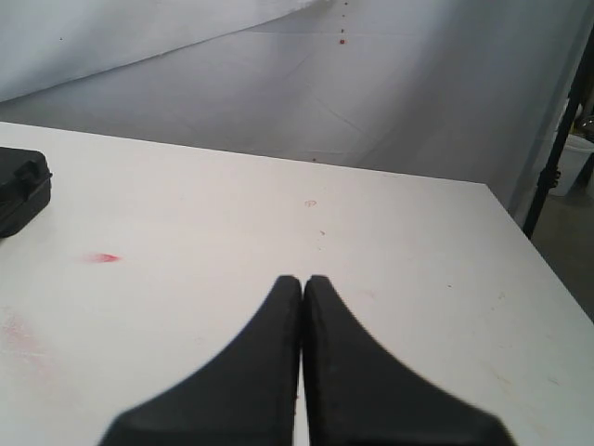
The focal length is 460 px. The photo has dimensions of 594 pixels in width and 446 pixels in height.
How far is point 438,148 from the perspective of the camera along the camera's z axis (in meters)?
1.011

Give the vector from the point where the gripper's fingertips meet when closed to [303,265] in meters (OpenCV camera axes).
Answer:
(0.007, 0.029, 0.355)

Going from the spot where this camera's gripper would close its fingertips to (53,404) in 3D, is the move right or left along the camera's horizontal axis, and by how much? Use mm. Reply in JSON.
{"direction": "left", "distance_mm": 161}

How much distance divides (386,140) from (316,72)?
214mm

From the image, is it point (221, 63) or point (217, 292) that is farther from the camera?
point (221, 63)

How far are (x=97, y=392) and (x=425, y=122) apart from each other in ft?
2.757

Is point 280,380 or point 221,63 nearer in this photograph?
point 280,380

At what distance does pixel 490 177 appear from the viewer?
1.044 meters

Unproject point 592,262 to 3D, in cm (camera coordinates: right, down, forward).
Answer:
(127.0, 24.6, 197.9)

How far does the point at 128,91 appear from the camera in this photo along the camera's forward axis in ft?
3.092

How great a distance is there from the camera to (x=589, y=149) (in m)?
2.474

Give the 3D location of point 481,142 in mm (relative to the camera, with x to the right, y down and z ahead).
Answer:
(405, -136, 1006)

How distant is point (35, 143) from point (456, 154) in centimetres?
80.9

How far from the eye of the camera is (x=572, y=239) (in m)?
2.139

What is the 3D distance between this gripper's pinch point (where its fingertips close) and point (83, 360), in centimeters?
28.1

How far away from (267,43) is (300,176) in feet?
1.232

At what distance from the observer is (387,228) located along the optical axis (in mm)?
562

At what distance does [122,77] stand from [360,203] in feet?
1.966

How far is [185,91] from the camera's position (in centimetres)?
94.3

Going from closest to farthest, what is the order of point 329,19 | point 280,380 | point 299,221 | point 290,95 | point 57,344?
point 280,380, point 57,344, point 299,221, point 329,19, point 290,95

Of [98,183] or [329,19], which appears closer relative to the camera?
[98,183]

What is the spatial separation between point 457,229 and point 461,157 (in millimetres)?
488

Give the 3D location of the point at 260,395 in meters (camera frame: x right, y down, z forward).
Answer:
(-0.005, 0.026, 0.063)

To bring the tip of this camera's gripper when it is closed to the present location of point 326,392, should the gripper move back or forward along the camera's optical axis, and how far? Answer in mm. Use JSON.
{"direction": "back", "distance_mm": 55}

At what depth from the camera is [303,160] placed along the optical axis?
1019 mm

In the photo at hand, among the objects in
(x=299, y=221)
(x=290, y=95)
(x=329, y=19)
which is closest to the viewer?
(x=299, y=221)

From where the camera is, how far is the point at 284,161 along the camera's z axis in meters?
0.696
